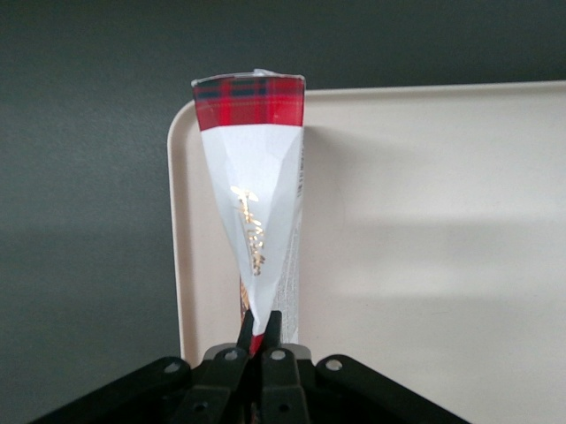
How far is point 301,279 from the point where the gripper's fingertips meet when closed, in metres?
0.094

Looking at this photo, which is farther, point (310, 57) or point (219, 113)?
point (310, 57)

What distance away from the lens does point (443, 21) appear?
237 mm

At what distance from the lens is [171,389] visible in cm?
10.2

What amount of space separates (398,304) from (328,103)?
15.6 cm

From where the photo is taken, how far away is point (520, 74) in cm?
23.9

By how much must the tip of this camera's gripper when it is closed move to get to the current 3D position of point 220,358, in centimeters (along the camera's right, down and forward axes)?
(-1.0, -0.4, -4.8)

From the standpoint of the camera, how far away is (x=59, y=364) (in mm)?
272

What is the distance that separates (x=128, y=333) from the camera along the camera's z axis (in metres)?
0.268

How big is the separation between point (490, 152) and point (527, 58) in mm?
68

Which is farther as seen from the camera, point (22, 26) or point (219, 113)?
point (22, 26)

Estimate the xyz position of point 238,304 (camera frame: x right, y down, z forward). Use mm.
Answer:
(-36, 66, 260)

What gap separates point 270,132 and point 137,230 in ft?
0.551

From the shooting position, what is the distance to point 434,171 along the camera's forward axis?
24.6 centimetres

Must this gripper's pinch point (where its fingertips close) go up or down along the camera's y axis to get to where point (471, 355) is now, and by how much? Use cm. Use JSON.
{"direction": "down", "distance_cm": 5.3}

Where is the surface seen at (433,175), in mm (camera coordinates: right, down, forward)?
(107, -30, 246)

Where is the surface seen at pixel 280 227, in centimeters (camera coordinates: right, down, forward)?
(-0.2, 0.4, 13.8)

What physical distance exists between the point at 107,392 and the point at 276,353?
0.051 metres

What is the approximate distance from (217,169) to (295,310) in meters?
0.122

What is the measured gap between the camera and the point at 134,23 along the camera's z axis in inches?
9.66

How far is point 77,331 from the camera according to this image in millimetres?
269

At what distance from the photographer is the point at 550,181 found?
0.802ft

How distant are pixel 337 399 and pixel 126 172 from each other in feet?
0.729

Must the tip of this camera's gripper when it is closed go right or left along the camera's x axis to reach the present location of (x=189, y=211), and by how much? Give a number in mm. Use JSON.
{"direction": "left", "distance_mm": 59}
